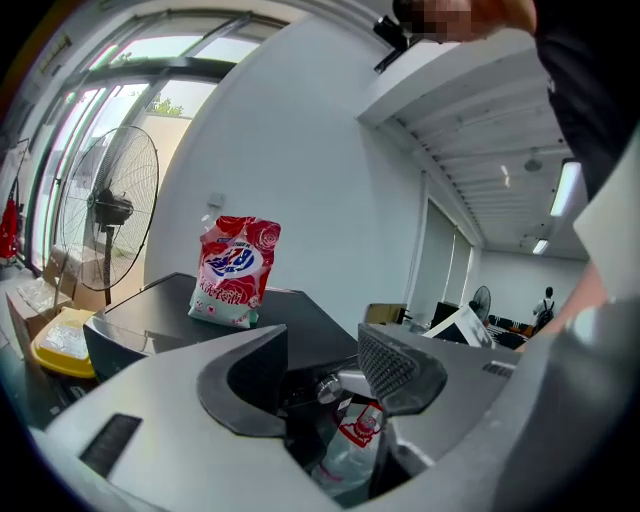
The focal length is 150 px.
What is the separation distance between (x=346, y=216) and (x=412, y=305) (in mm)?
1758

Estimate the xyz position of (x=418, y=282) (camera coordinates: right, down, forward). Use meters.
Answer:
(1.405, 0.410, 1.985)

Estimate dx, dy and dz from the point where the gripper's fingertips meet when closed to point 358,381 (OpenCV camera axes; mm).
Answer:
(37, 108, 45)

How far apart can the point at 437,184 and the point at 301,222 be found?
2114mm

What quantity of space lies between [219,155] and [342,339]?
114.1 centimetres

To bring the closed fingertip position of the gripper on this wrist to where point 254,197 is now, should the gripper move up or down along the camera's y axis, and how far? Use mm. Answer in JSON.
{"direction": "up", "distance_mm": 409}

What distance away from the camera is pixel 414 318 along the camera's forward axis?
2.071m

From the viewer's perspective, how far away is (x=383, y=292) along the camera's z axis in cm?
143.3

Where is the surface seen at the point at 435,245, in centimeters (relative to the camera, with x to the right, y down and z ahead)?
(187.0, -15.3, 216.7)

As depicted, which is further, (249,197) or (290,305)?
(249,197)

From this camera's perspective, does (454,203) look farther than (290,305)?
Yes

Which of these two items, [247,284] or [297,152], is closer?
[247,284]

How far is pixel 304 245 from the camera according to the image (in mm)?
1030

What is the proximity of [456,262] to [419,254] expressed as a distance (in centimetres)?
219.8

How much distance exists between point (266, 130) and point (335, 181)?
0.618 metres

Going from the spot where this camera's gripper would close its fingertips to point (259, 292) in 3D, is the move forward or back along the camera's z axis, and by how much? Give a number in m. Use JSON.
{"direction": "forward", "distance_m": 0.227}

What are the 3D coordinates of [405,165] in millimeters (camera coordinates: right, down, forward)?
(952, -1031, 1465)

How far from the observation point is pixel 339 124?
104.9cm

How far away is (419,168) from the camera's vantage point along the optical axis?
5.286 feet

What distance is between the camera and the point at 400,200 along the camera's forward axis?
1.444m

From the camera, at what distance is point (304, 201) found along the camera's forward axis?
999 mm

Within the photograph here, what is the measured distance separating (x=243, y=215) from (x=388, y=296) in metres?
1.497

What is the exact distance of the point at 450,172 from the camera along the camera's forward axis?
1693 mm

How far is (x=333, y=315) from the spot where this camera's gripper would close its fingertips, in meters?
1.175

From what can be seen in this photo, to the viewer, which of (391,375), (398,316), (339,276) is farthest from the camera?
(398,316)

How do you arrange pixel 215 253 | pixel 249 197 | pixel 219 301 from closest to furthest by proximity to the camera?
pixel 219 301 < pixel 215 253 < pixel 249 197

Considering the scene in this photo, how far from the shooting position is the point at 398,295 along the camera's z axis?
61.54 inches
